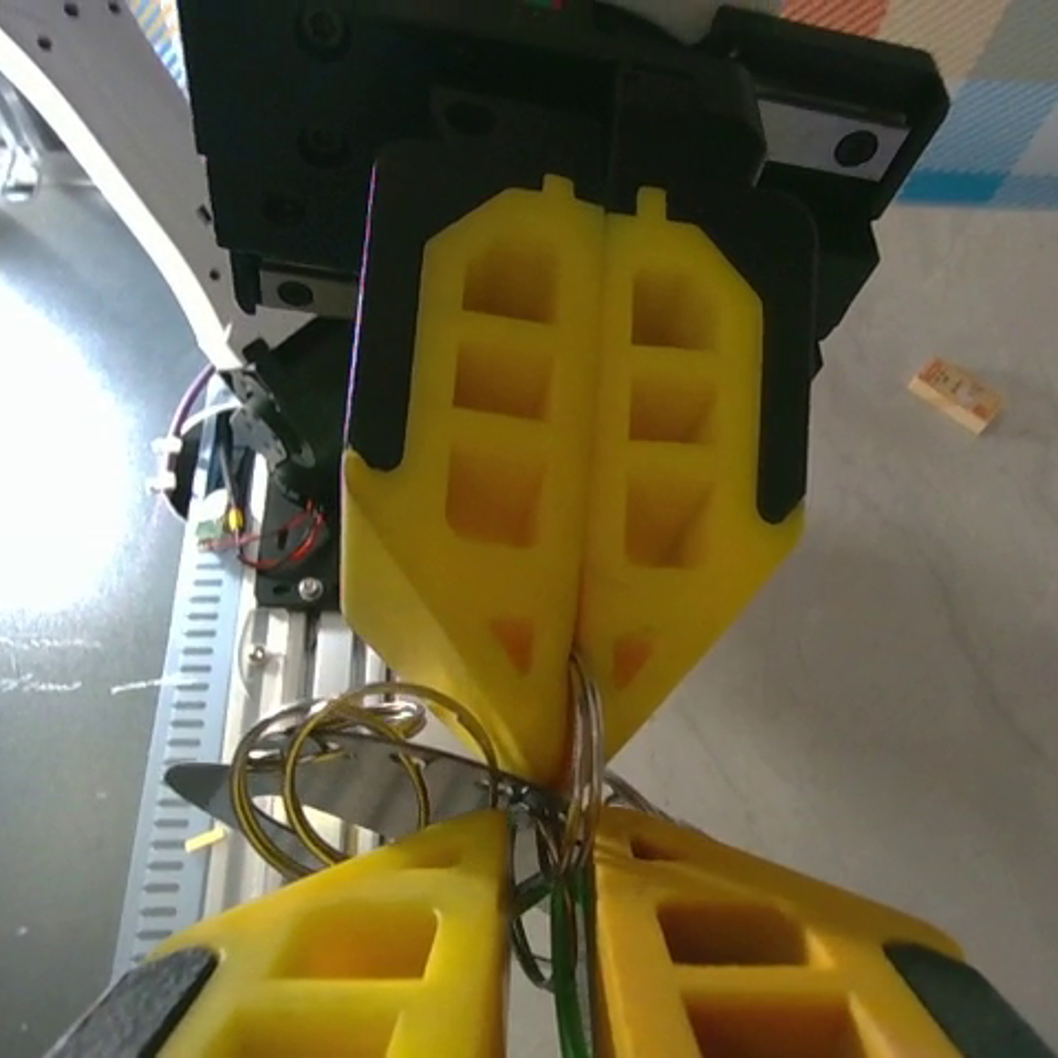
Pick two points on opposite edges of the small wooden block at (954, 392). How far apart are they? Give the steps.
True span ≈ 6.1 cm
Edge pixels: (922, 370), (995, 419)
Span in pixels = √((995 − 922)² + (419 − 370)²) = 88 px
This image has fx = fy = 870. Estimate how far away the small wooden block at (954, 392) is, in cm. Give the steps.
Distance from the camera = focal length × true span / span in pixels = 870 × 6.1 / 88 = 60.3 cm
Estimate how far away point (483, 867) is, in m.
0.077
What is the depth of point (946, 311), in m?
0.670
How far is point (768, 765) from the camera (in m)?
0.506
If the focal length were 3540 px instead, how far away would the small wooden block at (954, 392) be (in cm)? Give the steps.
Distance from the camera = focal length × true span / span in pixels = 3540 × 6.1 / 88 = 245.4 cm
